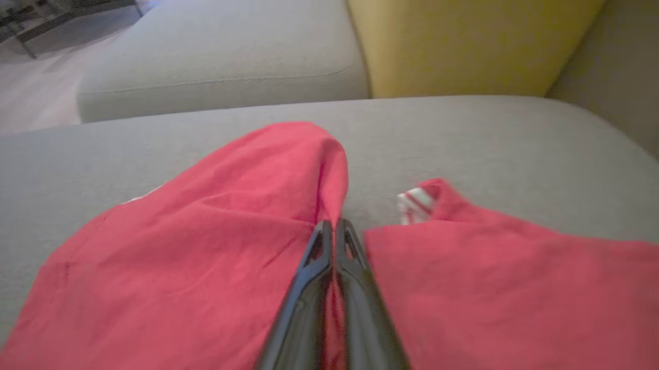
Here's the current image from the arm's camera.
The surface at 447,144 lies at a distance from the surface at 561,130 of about 5.2 inches.
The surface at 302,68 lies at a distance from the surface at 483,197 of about 14.9 inches.
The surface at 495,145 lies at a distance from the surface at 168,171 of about 12.4 inches.
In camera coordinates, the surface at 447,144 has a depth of 9.5 inches.
